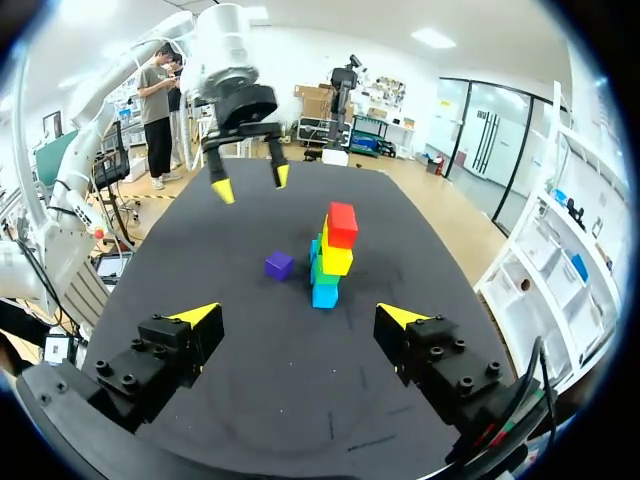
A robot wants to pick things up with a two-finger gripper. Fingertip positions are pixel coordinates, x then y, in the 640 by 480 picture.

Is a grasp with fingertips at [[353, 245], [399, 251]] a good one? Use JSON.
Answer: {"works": false, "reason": "finger_hits_object"}

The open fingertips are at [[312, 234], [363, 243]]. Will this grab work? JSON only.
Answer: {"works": true}

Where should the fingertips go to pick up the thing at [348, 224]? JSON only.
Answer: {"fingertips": [[317, 238], [358, 244]]}

